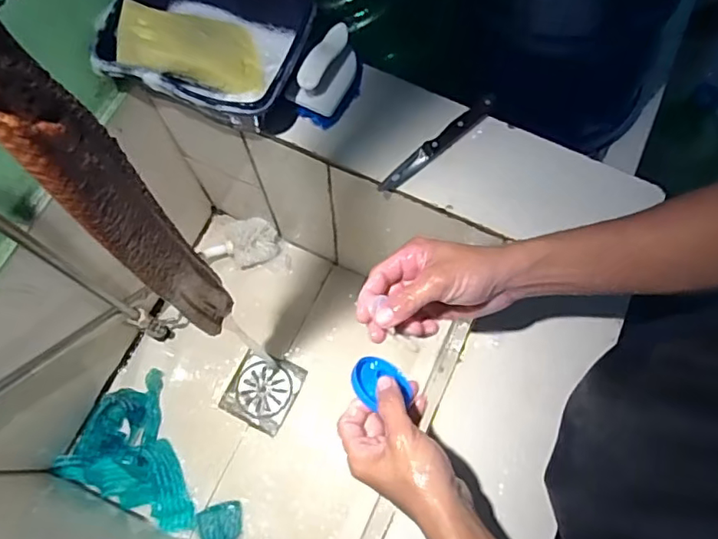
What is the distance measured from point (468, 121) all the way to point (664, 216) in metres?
0.274

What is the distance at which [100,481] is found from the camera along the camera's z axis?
85.9 centimetres

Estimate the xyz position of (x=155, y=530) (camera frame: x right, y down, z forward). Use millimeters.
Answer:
(-307, 394, 852)

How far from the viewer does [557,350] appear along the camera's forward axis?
561 mm

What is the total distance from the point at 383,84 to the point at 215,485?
0.639 metres

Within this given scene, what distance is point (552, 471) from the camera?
45.1 cm

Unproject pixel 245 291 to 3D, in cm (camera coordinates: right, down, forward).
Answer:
(-19.4, 3.7, 95.6)

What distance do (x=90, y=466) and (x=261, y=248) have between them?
423 millimetres

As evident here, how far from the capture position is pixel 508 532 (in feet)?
1.648

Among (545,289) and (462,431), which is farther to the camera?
(462,431)

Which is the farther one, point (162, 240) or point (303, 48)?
point (303, 48)

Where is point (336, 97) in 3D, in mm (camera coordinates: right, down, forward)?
(-25, -190, 619)

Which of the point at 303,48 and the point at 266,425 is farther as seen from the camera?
the point at 266,425

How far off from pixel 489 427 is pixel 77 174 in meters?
0.417

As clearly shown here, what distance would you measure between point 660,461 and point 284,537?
662 millimetres

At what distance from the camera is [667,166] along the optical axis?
4.074 ft

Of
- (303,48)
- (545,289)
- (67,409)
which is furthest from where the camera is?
(67,409)

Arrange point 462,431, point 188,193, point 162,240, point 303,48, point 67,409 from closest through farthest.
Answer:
1. point 162,240
2. point 462,431
3. point 303,48
4. point 67,409
5. point 188,193

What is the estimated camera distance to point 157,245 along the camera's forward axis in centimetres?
40.0

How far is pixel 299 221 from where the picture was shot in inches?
37.90

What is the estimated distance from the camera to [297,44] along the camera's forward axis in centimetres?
59.3

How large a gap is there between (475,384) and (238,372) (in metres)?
0.503

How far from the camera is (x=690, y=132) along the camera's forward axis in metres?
1.206
